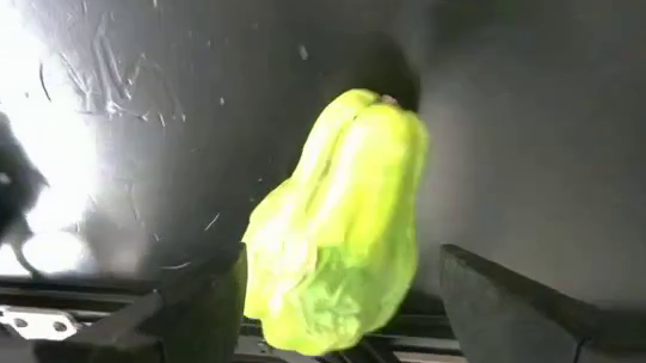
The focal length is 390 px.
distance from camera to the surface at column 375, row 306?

approx. 131 millimeters

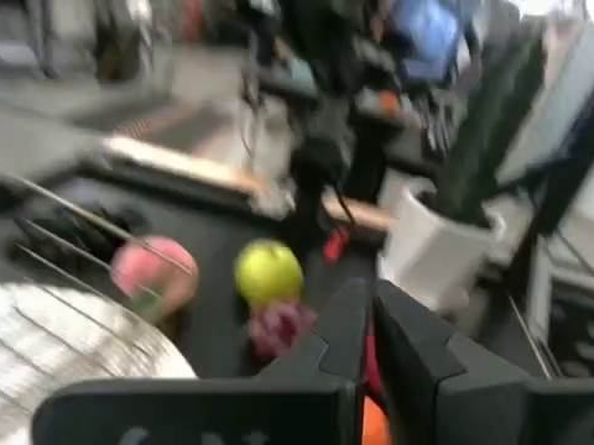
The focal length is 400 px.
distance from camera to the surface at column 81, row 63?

approx. 3972 millimeters

